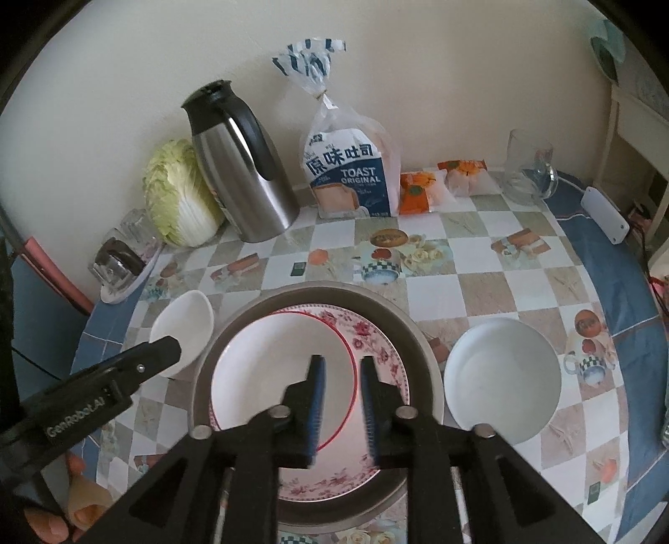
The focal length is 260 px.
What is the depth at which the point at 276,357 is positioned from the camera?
21.7cm

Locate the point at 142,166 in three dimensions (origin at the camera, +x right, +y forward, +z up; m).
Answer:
(-0.481, 0.432, 0.314)

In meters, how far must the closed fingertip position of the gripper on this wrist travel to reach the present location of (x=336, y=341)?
0.053

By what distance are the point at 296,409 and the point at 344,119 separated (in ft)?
1.135

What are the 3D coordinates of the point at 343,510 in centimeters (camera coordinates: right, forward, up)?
(0.3, 14.0, -15.9)

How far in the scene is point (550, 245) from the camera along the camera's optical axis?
28.5 centimetres

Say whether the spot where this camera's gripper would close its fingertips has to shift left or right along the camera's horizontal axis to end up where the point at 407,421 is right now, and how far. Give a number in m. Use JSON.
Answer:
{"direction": "right", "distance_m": 0.021}

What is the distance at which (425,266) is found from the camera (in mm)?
316

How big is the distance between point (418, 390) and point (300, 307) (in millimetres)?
137

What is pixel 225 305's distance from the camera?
14.06 inches

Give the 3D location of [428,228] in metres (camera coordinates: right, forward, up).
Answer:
(0.131, 0.352, 0.097)

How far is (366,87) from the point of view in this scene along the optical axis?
329mm

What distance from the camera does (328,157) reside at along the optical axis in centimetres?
30.7

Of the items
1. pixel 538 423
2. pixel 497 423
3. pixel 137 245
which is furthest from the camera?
pixel 137 245

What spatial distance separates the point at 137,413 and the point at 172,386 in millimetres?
97

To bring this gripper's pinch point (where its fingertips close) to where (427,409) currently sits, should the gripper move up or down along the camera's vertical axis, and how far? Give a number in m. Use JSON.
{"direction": "down", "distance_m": 0.050}

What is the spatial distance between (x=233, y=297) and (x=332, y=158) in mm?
244

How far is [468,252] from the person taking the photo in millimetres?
313

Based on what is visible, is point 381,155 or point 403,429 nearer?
point 403,429

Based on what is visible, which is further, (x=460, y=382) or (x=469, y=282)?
(x=469, y=282)

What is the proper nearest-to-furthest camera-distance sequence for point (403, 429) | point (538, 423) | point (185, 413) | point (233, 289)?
point (403, 429) < point (538, 423) < point (185, 413) < point (233, 289)

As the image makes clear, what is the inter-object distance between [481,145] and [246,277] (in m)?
0.500

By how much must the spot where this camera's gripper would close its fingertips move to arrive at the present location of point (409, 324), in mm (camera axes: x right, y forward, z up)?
(60, 85, 11)

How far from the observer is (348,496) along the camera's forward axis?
0.480ft

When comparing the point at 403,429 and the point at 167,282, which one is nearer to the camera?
the point at 403,429

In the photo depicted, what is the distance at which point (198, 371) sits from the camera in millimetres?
229

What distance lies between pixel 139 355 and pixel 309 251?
29.2cm
